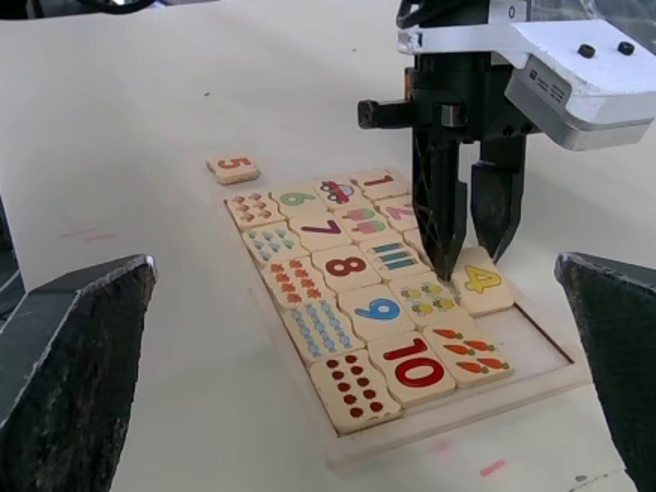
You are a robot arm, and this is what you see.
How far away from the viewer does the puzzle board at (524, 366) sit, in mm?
261 mm
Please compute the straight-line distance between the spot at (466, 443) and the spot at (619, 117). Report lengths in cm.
13.1 cm
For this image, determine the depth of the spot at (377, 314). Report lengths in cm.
28.1 cm
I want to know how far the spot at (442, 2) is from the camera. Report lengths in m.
0.239 m
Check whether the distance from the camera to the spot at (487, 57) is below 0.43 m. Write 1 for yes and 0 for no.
1
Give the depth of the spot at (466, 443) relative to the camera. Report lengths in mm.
229 mm
